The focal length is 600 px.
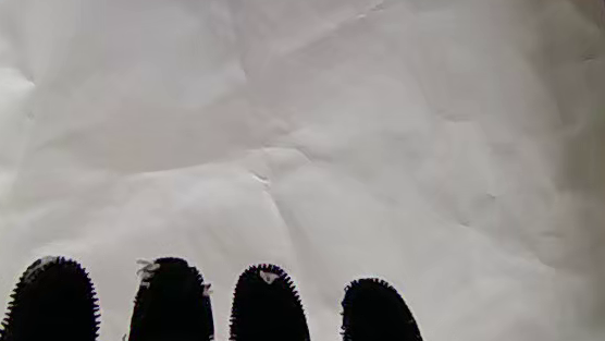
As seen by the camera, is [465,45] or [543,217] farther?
[543,217]

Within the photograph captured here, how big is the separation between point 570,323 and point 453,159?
352mm

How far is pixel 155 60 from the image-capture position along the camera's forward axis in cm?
75.6

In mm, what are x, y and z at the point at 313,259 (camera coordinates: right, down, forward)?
(15, 115, 775)

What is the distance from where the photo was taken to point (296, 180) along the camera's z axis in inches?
30.45

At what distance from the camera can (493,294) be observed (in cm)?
88.7

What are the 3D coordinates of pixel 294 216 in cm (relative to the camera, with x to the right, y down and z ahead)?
(-1.1, 5.9, 77.1)

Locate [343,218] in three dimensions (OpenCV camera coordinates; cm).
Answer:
(5.4, 6.3, 78.9)

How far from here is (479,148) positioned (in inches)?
33.80

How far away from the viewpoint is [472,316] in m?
0.872

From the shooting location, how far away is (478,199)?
0.864 metres

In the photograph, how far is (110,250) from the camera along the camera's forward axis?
73.0 centimetres

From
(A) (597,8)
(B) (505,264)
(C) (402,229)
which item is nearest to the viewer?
(C) (402,229)

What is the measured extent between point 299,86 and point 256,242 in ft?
0.690

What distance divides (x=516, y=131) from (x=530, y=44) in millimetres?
134

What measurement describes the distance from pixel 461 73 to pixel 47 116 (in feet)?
1.827

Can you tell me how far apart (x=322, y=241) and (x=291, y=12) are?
1.001 feet

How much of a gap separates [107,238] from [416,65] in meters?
0.465

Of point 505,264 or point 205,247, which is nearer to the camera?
point 205,247

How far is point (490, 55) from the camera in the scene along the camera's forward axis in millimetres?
860

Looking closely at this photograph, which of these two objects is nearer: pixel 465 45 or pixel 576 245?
pixel 465 45

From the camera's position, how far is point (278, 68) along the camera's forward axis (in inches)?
30.69

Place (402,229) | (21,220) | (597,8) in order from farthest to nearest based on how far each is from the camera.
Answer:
(597,8) → (402,229) → (21,220)
